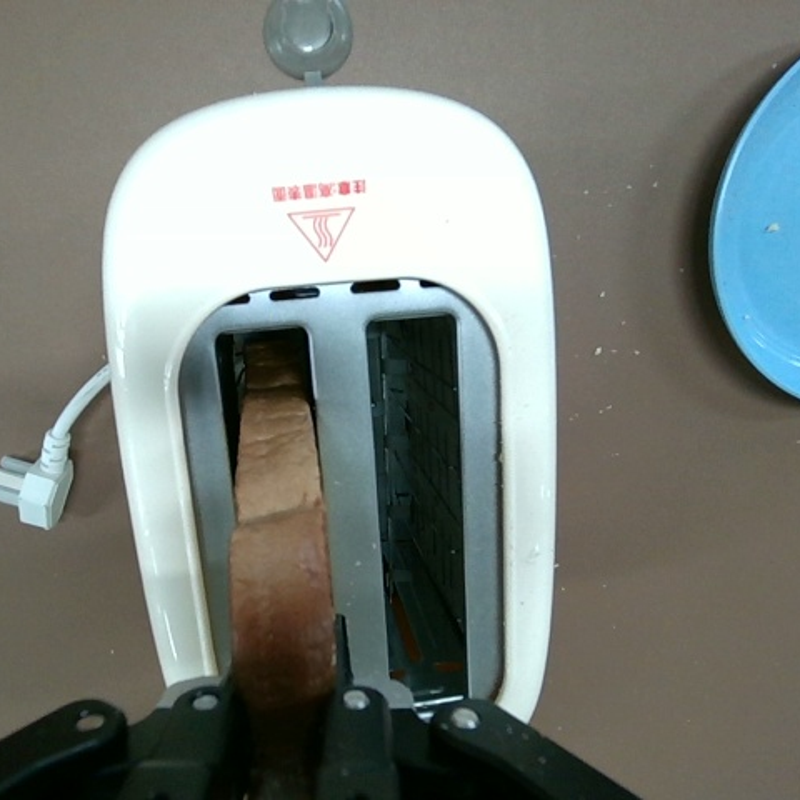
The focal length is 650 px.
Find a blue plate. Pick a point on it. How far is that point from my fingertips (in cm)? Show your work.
Where the fingertips would meet: pixel (295, 651), depth ≈ 16.4 cm
Blue plate: pixel (787, 224), depth ≈ 33.3 cm
Forward = object depth - fingertip depth = 33.3 - 16.4 = 16.9 cm
Right of the fingertips ≈ 24.6 cm
Down from the fingertips ≈ -15.8 cm
Total distance = √(forward² + right² + down²) = √(16.9² + 24.6² + (-15.8)²) = 33.8 cm
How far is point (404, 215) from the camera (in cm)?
16.7
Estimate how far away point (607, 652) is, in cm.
39.7
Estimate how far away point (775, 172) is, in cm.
32.5
